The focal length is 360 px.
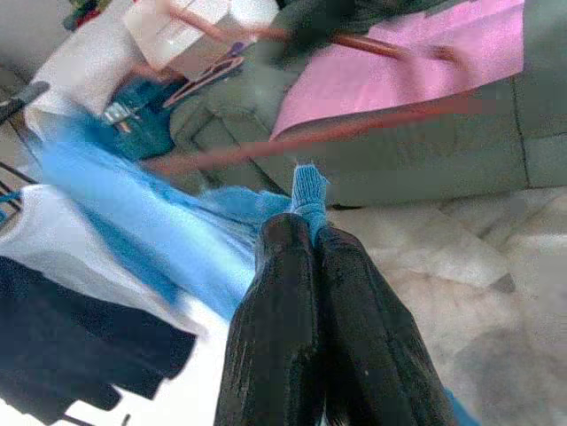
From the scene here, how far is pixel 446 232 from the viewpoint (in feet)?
3.044

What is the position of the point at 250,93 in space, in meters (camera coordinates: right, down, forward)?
(-0.092, -0.309, 0.931)

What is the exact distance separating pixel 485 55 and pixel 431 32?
9.17 inches

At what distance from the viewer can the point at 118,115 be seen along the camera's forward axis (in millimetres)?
1207

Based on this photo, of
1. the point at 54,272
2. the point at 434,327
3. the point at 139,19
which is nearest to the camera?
the point at 54,272

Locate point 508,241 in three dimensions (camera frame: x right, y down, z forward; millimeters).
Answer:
(524, 69, 838)

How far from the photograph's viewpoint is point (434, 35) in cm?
84.0

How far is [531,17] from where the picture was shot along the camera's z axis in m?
0.676

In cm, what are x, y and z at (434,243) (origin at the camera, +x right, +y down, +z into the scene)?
(38.5, 8.1, 92.5)

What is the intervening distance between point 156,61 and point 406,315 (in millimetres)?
1262

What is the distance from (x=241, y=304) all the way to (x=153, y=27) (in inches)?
48.80

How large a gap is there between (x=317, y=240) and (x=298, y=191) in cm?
2.6

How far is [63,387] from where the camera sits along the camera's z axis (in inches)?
28.53

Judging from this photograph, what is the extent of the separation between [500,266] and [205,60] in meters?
1.030

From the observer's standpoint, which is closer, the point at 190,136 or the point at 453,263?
the point at 453,263

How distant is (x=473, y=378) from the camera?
0.696 m

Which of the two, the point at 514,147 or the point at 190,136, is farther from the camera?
the point at 190,136

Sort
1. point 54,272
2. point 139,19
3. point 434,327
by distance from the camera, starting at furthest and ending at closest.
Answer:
point 139,19
point 434,327
point 54,272

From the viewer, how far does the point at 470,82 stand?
657mm

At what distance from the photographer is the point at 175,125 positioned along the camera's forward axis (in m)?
1.138

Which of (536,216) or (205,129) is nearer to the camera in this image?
(536,216)

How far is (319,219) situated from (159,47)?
3.964 ft

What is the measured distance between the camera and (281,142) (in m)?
0.921
